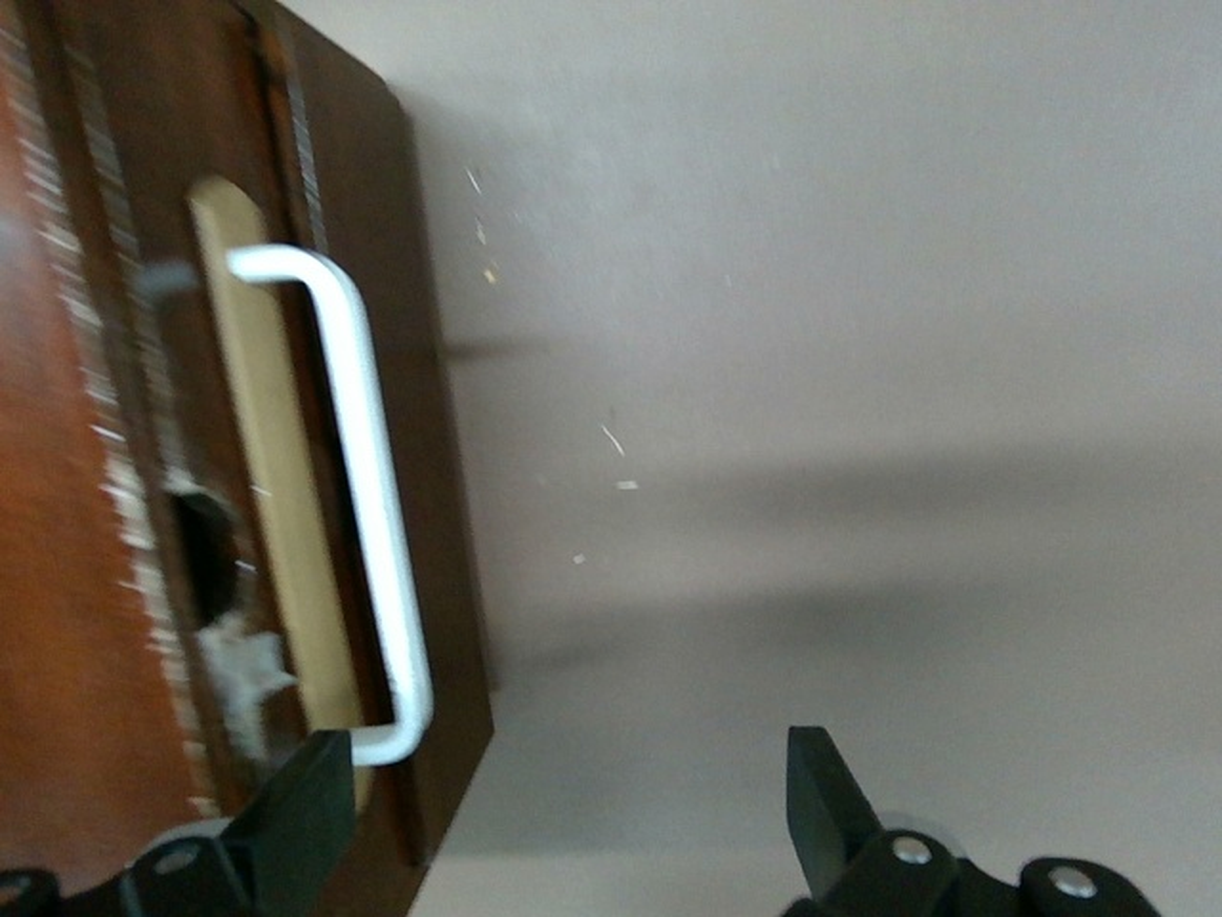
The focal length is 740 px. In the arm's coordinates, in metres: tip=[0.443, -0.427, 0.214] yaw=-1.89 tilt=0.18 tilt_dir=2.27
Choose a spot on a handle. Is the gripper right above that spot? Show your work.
Handle: at (260, 262)
Spot straight below the gripper: (638, 484)
Gap right in the image: about -0.097 m
Gap up in the image: about 0.108 m
Image right, in the arm's axes = (cos(yaw), sin(yaw)) = (cos(-1.89), sin(-1.89)) = (-0.314, -0.949)
Image up, in the arm's axes = (-sin(yaw), cos(yaw)) = (0.949, -0.314)
Move = gap right * image right + gap up * image up = -0.097 * (-0.314, -0.949) + 0.108 * (0.949, -0.314) = (0.133, 0.058) m
Goal = tip + move = (0.443, -0.427) + (0.133, 0.058) = (0.576, -0.369) m
Distance to move = sqrt(0.133^2 + 0.058^2) = 0.145 m
Lined up (within 0.02 m)? 0.145 >= 0.02, so no
